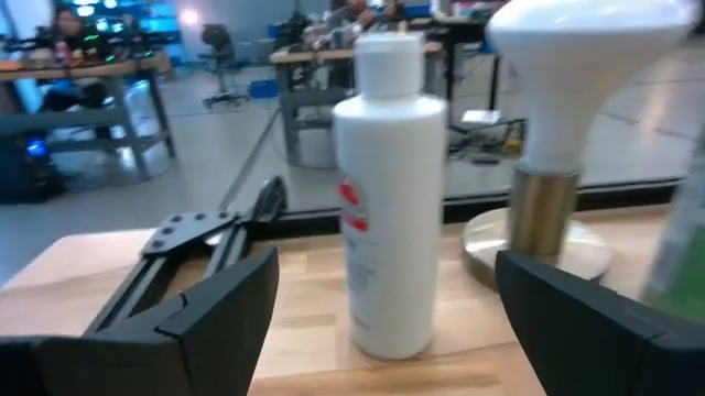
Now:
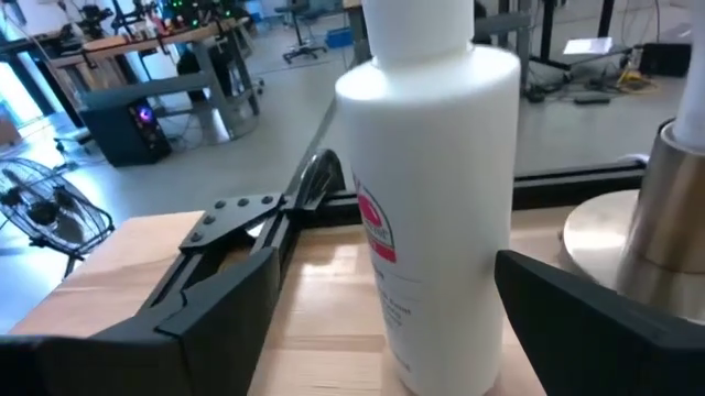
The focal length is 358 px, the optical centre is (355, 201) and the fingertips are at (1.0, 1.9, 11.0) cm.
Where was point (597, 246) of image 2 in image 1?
[486, 246]
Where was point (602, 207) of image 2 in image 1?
[486, 220]
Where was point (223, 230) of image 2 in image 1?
[182, 239]
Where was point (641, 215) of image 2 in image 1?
[511, 221]
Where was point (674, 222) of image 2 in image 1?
[530, 222]
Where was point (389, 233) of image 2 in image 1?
[365, 209]
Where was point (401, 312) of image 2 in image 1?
[366, 275]
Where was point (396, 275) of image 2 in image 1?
[367, 242]
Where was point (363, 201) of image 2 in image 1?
[345, 188]
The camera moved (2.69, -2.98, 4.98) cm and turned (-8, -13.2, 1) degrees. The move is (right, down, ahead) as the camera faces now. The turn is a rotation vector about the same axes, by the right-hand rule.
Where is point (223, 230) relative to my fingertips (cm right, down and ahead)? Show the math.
Same point in image 1: (182, 239)
Lens distortion: small
With the camera's turn undone = (182, 239) rotated by (8, 13.2, -1) degrees = (276, 190)
Disparity in x = 276 - 223 = 53 px
Pixels from centre = 276 - 355 = -79 px
Depth = (focal length * move right - pixels from centre * move ahead) / disparity = (358 * 2.69 - (-79) * 4.98) / 53 = (963.02 - (-393.42)) / 53 = 1356.44 / 53 = 25.6 cm
Right of the camera = (x - centre x) * depth / focal length = (223 - 355) * 25.6 / 358 = -9.4 cm
Down from the camera = (y - centre y) * depth / focal length = (230 - 201) * 25.6 / 358 = 2.1 cm
From the fingertips = (right, down, depth) - fingertips = (-9.4, 2.1, 25.6) - (1.0, 1.9, 11.0) = (-10.4, 0.2, 14.6) cm
Would closing now pinch that exact spot? no
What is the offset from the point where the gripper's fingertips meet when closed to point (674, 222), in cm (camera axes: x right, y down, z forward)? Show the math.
Same point in image 1: (530, 222)
Lens distortion: small
With the camera's turn undone = (530, 222) rotated by (8, 13.2, -1) degrees = (648, 167)
Disparity in y = 167 - 222 = -55 px
Pixels from centre = 167 - 201 = -34 px
Depth = (focal length * move down - pixels from centre * move ahead) / disparity = (358 * (-2.98) - (-34) * 4.98) / (-55) = (-1066.84 - (-169.32)) / (-55) = -897.52 / (-55) = 16.3 cm
Right of the camera ~ 14.7 cm
Down from the camera ~ 1.0 cm
From the fingertips = (right, down, depth) - fingertips = (14.7, 1.0, 16.3) - (1.0, 1.9, 11.0) = (13.7, -0.9, 5.3) cm
Would closing now pinch that exact spot? no
